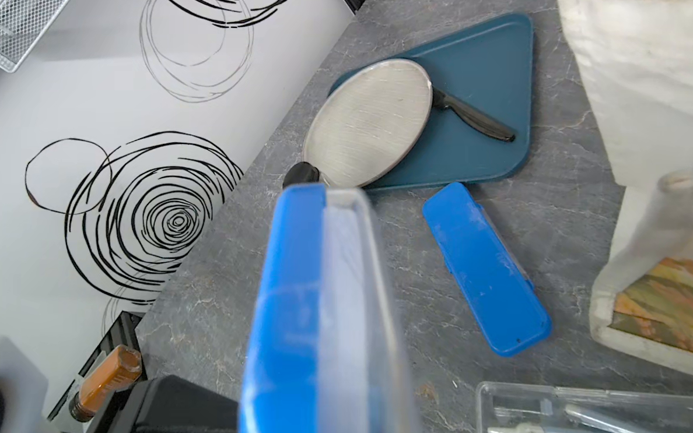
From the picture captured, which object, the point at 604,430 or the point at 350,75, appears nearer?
the point at 604,430

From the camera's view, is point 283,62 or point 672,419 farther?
point 283,62

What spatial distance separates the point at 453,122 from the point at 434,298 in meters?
0.196

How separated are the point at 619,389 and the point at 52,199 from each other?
2.396 feet

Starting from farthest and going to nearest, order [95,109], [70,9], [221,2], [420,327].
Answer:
[221,2] > [95,109] > [70,9] > [420,327]

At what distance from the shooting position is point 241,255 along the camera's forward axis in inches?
23.31

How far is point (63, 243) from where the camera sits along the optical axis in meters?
0.624

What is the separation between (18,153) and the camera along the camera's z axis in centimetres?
54.6

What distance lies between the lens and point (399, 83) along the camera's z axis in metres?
0.526

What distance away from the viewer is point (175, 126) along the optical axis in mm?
663

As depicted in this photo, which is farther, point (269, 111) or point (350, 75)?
point (269, 111)

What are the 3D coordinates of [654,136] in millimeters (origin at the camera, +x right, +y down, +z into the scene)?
(165, -41, 217)

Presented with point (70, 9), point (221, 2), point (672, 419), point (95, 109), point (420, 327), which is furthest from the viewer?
point (221, 2)

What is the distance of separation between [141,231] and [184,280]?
0.128 meters

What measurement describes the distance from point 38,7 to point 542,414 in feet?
2.203

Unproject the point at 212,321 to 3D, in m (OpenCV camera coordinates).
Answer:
(-0.194, 0.138, 0.565)

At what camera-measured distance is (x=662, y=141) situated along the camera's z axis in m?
0.216

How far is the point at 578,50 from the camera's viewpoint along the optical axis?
0.191 metres

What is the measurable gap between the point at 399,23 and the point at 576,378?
20.38 inches

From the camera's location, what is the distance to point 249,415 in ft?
0.210

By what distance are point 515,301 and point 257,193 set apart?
43.6 centimetres

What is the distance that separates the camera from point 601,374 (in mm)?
293

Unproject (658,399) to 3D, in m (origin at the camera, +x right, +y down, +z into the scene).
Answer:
(0.193, 0.104, 0.265)
